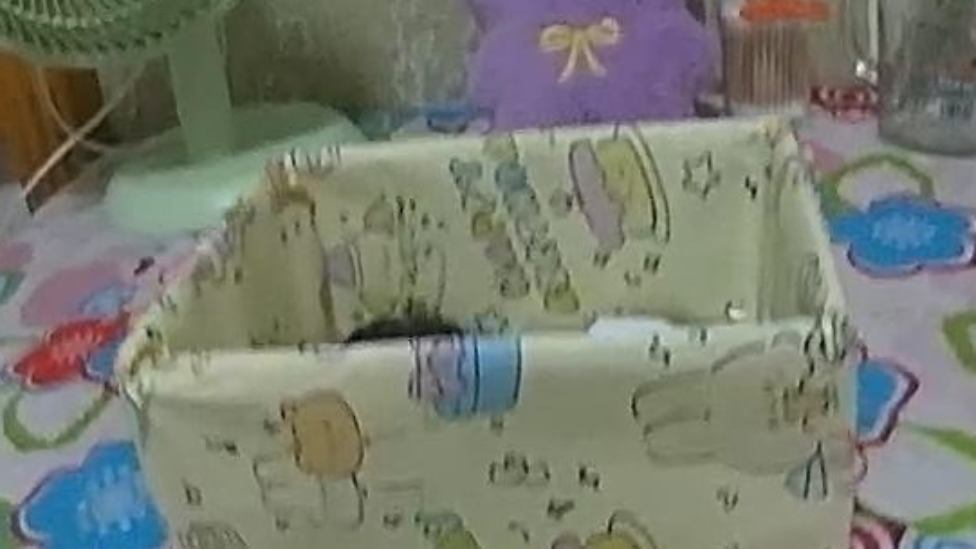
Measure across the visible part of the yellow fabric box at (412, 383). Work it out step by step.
Real size ≈ 18.8 cm
Edges: (124, 398), (856, 361)
Apparent size = sqrt((856 - 124)^2 + (398 - 361)^2) = 733 px
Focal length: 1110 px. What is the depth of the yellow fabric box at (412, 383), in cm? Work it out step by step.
Depth = focal length * real size / apparent size = 1110 * 18.8 / 733 = 28.5 cm
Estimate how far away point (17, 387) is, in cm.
46.9
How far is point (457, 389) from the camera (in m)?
0.272
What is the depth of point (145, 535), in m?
0.369
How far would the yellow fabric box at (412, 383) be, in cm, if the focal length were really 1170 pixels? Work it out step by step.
Depth = focal length * real size / apparent size = 1170 * 18.8 / 733 = 30.0 cm
